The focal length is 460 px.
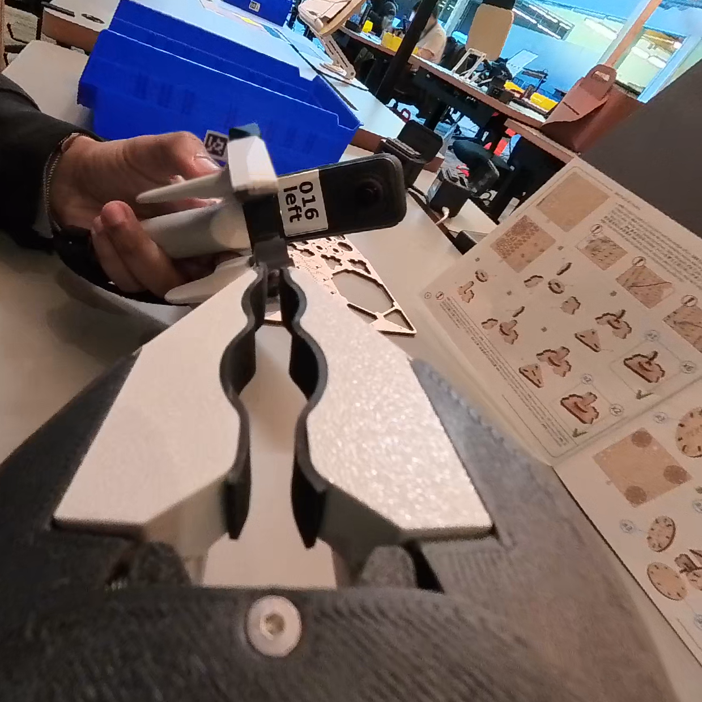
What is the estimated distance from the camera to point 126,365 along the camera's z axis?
8.6cm

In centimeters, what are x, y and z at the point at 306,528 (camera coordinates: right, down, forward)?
(-0.9, 3.0, 8.2)

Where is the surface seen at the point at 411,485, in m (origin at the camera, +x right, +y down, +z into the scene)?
(0.008, 0.020, 0.074)

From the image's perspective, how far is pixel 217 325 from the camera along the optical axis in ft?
0.329

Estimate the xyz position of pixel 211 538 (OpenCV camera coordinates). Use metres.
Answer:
(-0.023, 0.030, 0.073)

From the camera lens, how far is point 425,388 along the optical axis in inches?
3.63

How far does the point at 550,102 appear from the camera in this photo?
5.152m

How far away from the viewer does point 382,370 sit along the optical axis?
0.311 ft

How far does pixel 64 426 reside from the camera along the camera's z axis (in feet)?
0.239

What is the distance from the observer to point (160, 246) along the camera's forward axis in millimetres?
229

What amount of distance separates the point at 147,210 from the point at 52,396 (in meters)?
0.112

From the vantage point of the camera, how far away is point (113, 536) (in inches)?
2.39

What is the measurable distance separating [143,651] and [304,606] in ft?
0.058

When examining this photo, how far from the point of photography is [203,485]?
6.8cm
